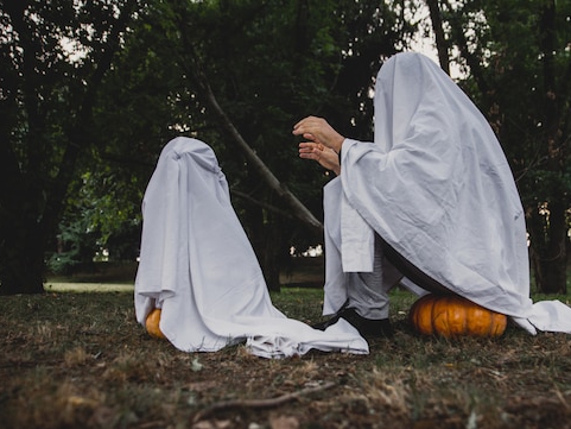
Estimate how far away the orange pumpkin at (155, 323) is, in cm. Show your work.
Edges: (154, 308), (158, 339)
Real size ≈ 23.8 cm
Size in pixels = √((158 - 154)² + (339 - 308)²) = 31 px
Focal length ≈ 510 px
Distance from the camera = focal length × real size / size in pixels = 510 × 23.8 / 31 = 391.5 cm
